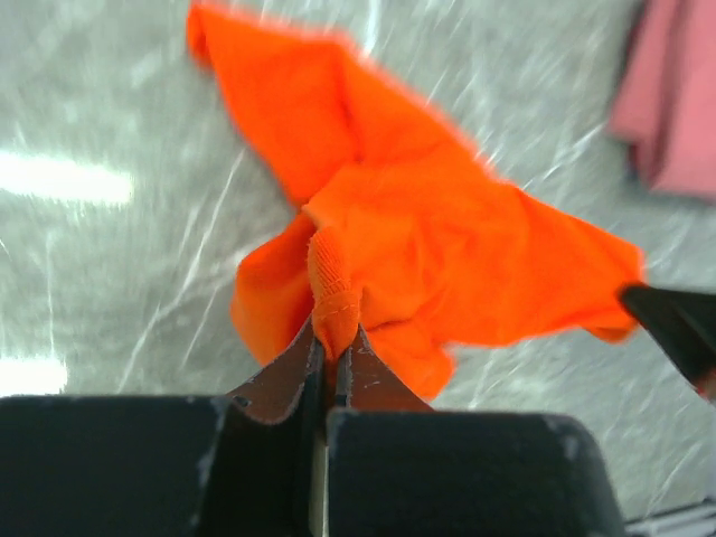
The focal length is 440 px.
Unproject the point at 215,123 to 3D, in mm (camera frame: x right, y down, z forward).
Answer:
(-95, -100, 295)

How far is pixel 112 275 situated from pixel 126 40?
0.480 ft

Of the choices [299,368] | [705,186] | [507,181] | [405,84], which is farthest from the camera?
[705,186]

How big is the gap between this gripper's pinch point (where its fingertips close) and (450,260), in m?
0.186

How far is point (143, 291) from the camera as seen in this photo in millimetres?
280

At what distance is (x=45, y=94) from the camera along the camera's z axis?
25.1cm

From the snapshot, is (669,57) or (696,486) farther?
(696,486)

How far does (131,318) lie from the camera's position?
277 mm

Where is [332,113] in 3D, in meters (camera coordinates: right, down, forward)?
(-0.016, -0.110, 0.306)

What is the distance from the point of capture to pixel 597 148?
1.575ft

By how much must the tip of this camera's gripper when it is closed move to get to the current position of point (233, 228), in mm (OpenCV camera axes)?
(-80, -47, 155)

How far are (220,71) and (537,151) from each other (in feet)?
1.019

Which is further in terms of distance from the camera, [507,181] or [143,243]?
[507,181]

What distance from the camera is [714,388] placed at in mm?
264

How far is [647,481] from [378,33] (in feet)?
2.037

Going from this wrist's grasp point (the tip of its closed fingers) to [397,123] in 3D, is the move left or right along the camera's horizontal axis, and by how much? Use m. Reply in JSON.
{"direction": "right", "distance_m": 0.034}

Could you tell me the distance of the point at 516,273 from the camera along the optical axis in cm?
33.9

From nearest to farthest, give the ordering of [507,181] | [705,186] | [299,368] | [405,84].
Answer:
1. [299,368]
2. [405,84]
3. [507,181]
4. [705,186]

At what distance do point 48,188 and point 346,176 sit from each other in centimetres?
18.1

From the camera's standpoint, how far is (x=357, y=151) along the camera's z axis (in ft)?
1.019

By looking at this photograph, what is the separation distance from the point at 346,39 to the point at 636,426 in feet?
1.821

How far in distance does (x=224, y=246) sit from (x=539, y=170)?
0.320m

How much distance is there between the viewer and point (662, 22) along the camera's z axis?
44.8cm

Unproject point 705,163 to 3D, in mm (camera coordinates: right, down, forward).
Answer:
(365, -112, 452)

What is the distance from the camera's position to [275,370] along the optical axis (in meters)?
0.094

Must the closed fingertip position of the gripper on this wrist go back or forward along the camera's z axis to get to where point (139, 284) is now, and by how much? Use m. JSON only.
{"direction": "forward", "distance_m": 0.129}
